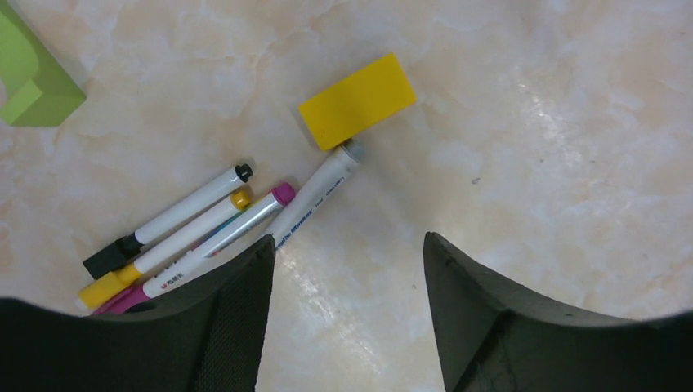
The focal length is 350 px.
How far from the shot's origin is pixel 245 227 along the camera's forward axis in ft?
0.599

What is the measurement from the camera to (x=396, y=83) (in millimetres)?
158

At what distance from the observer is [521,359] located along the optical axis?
0.067 meters

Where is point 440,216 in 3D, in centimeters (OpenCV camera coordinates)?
(4.5, 1.0, 18.0)

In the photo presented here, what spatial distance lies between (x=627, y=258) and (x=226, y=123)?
0.215 meters

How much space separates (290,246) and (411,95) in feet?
0.323

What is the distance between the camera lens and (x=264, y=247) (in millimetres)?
128

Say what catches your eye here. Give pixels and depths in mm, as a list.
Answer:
- green block [29, 82]: 160 mm
- yellow block [357, 100]: 161 mm

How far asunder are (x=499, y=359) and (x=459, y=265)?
0.115 feet

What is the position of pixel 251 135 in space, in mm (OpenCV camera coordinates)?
(-51, -31, 180)

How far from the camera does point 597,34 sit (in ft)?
0.523

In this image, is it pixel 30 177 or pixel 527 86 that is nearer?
pixel 527 86

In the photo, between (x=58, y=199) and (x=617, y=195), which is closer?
(x=617, y=195)

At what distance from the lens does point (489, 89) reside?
0.167 meters

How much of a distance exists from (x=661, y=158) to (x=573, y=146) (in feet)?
0.137

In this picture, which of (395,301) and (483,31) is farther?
(395,301)

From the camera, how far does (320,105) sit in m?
0.162

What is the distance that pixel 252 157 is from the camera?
0.182 metres
